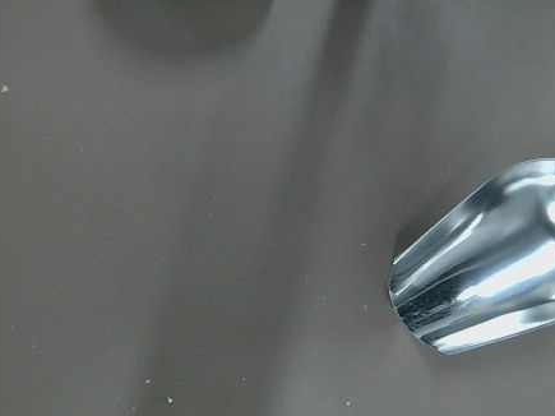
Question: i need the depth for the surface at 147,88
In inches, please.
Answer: ~16.6 inches

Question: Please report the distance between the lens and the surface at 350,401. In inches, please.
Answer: ~14.9 inches

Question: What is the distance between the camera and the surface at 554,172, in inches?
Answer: ~13.9 inches

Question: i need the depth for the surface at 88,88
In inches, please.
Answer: ~16.7 inches

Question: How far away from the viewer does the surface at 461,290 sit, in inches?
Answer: ~14.5 inches

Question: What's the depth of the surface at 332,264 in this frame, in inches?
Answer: ~15.5 inches

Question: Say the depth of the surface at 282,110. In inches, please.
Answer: ~16.2 inches

